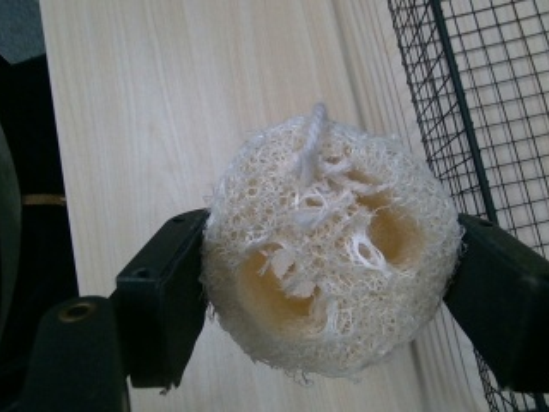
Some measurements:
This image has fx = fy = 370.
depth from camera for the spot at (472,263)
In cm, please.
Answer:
8.2 cm from the camera.
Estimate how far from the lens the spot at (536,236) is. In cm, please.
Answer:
The camera is 22.1 cm from the spot at (536,236).
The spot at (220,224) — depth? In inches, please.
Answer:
I'd say 3.3 in.
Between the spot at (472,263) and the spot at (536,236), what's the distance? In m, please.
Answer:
approx 0.180 m
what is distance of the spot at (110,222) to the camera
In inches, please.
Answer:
It's 10.2 in away.
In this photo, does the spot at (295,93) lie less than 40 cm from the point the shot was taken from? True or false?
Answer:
true
